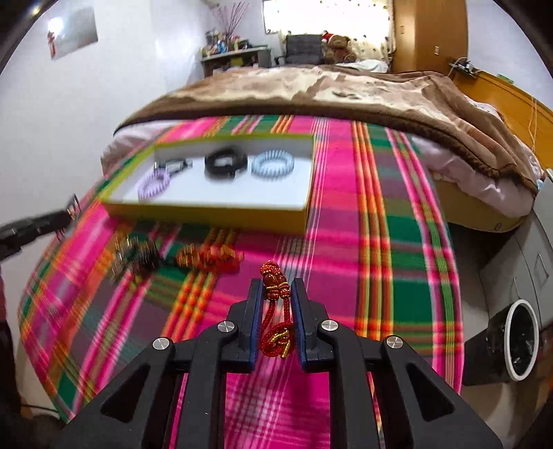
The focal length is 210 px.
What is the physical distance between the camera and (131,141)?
0.586 metres

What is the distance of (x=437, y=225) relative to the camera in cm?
18.1

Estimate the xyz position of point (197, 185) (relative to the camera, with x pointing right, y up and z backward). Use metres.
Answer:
(-0.098, 0.059, -0.255)

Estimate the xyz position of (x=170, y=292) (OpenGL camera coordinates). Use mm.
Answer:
(-91, -52, -164)

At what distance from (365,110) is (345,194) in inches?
14.43

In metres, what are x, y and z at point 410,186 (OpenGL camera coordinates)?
(0.168, 0.056, -0.221)

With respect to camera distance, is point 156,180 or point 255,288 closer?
point 255,288

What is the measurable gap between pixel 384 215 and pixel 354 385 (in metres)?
0.183

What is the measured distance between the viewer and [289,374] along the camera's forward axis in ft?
0.384

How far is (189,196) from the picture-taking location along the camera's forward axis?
24.2 centimetres

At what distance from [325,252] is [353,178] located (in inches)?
4.54

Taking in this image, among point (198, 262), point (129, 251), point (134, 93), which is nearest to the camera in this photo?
point (198, 262)

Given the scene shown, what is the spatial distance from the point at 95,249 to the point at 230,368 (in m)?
0.260

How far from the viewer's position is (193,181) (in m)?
0.264

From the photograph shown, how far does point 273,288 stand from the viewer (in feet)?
0.407

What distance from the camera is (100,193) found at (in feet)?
0.946

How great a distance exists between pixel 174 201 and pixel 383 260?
23.7 centimetres

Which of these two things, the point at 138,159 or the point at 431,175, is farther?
the point at 431,175

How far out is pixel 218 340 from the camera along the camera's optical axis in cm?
6.9

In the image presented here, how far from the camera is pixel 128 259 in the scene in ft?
0.621

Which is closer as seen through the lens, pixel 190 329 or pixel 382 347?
pixel 382 347

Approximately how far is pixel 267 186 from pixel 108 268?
0.688 ft

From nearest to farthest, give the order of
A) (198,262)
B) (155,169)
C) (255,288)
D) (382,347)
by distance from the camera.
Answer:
(382,347) → (255,288) → (198,262) → (155,169)
